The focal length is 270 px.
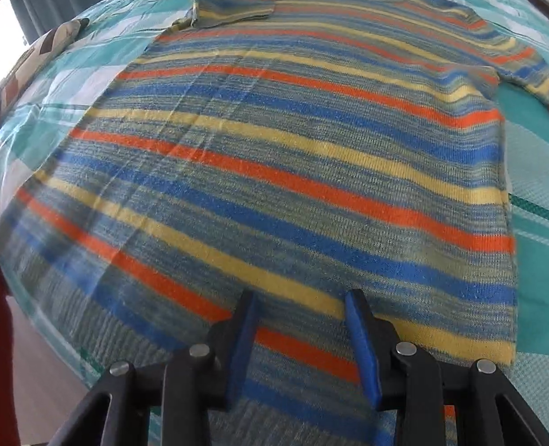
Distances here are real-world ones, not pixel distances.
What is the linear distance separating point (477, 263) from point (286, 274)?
0.302 ft

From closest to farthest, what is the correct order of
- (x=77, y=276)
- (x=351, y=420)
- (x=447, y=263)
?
(x=351, y=420) → (x=447, y=263) → (x=77, y=276)

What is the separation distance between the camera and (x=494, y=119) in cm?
12.1

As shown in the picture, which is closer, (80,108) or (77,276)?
(77,276)

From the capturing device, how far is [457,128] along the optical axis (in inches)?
5.47

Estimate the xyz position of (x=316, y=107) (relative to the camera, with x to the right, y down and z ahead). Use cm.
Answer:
(2.5, -7.2, 15.9)

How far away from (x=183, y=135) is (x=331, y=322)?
0.460 ft

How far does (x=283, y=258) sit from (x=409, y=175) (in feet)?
0.259

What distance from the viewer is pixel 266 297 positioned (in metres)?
0.114

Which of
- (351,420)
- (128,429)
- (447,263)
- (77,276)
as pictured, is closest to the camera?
(128,429)

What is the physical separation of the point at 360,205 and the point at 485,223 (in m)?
0.070

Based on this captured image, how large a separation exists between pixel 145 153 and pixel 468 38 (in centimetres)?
34.0

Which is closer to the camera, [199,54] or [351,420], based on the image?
[351,420]

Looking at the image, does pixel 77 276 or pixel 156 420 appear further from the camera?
pixel 77 276

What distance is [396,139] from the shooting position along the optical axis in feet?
0.464

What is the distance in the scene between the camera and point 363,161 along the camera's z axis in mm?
138

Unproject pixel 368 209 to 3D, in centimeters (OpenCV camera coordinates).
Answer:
(4.5, -0.7, 12.5)

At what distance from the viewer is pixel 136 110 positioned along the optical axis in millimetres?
191

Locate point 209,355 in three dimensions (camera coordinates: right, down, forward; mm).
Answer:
(-20, 39, 73)

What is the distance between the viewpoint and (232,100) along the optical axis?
173 mm

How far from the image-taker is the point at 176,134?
16.7 cm

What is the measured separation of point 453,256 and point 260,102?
0.479 ft

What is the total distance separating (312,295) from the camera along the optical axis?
111 millimetres
